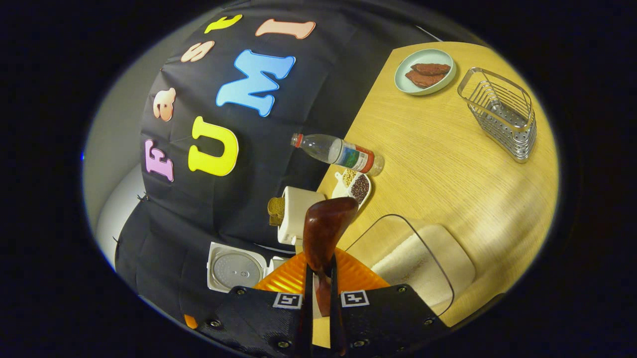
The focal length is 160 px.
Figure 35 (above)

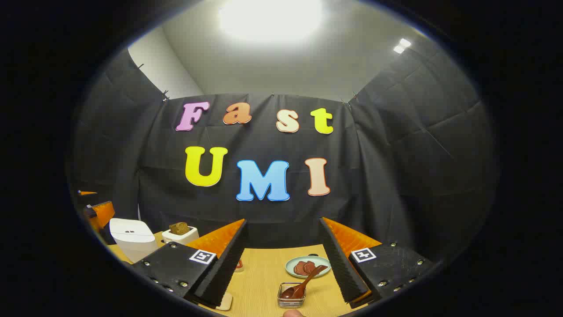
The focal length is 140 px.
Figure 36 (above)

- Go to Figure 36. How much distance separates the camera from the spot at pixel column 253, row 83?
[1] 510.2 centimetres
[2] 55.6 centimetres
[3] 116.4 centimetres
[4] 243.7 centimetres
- 4
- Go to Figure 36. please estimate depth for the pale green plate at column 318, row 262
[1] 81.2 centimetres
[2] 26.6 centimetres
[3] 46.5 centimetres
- 3
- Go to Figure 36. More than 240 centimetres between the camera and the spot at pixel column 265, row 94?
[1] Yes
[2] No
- 2
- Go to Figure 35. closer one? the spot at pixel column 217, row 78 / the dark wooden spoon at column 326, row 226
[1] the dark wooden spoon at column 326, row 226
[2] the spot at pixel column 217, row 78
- 1
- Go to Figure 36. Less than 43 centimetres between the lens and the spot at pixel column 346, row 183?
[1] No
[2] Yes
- 1
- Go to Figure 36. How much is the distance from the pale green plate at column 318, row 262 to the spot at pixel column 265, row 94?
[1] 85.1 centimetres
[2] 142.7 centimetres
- 2
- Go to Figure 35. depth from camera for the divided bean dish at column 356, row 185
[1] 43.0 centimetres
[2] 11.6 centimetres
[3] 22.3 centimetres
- 1
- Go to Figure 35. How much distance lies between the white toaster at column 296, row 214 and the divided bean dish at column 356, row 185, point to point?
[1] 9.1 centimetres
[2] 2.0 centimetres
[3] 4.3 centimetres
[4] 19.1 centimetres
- 4
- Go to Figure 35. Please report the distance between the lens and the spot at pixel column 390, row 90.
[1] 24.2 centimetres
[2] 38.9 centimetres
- 2
